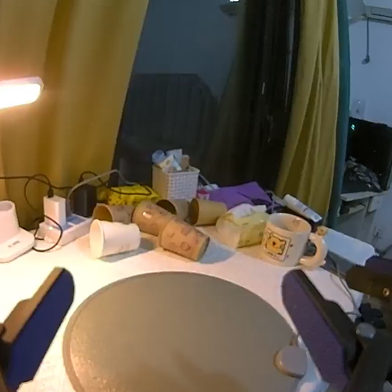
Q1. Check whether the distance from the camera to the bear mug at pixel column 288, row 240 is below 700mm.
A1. Yes.

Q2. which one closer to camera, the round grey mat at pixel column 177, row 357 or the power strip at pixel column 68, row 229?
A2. The round grey mat is closest.

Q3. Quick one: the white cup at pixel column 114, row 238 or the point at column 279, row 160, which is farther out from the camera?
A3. The point at column 279, row 160 is further.

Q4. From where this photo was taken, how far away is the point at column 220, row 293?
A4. The depth is 441mm.

